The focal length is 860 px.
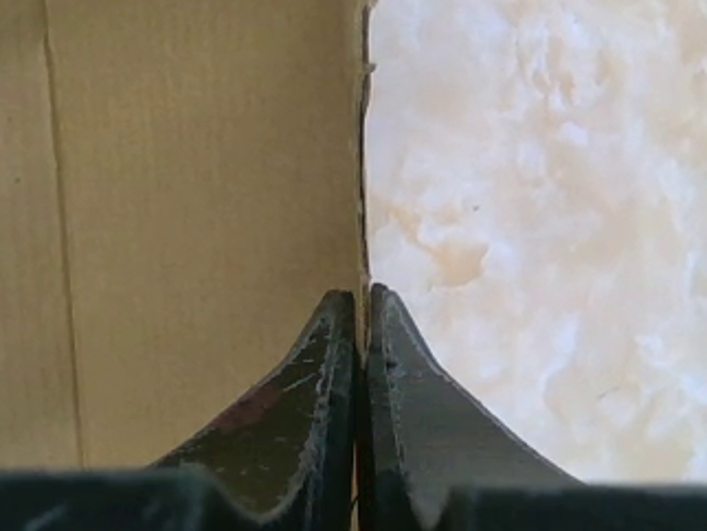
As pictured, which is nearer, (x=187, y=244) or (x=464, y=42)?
(x=187, y=244)

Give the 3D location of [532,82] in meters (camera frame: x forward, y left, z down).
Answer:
(0.286, -0.061, -0.062)

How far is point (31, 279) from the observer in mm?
208

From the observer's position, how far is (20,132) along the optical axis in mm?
205

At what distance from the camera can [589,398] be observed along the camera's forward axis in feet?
1.005

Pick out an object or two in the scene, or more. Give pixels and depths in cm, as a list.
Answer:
- ribbed panel (82,99): 20.9 cm

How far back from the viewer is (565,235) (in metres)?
0.297

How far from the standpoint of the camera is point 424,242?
0.886 feet

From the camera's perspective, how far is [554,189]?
0.963 feet

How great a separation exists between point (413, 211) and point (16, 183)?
116 mm

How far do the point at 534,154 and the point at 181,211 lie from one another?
13.2 centimetres

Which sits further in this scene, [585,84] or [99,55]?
[585,84]

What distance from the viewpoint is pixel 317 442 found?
0.285ft

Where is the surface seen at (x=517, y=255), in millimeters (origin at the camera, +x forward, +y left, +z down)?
(287, -55, -4)

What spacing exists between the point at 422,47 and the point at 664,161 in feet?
0.370

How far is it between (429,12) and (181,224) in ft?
0.363

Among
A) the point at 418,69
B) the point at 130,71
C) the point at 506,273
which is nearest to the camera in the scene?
the point at 130,71

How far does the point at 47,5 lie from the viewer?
0.207 m
